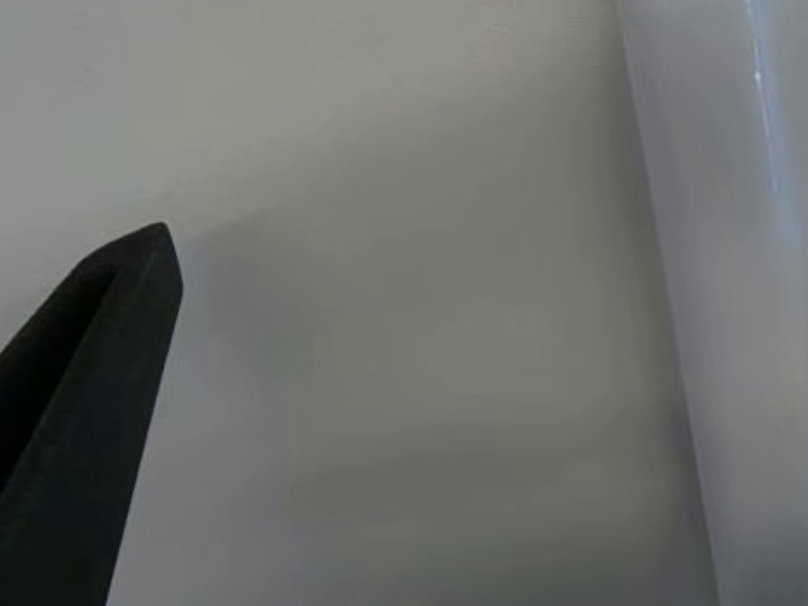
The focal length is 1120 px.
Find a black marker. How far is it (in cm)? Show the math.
Location: (729, 332)
Endpoints: (665, 283), (803, 261)
Apparent size = √((803 − 665)² + (283 − 261)²) = 140 px
Real size ≈ 1.7 cm
Distance = focal length × real size / apparent size = 1120 × 1.7 / 140 = 13.6 cm
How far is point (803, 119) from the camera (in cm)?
13.8
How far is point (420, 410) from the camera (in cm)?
14.9
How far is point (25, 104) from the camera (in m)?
0.14
